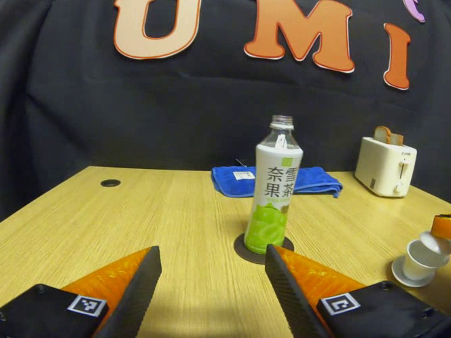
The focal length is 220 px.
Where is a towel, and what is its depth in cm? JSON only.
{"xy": [233, 179], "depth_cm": 58.7}
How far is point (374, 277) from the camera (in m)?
0.203
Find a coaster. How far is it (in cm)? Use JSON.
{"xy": [254, 257], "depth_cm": 28.7}
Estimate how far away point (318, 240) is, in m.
0.326
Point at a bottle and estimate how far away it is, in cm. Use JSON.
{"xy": [278, 151], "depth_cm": 25.0}
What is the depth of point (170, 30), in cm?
55.5
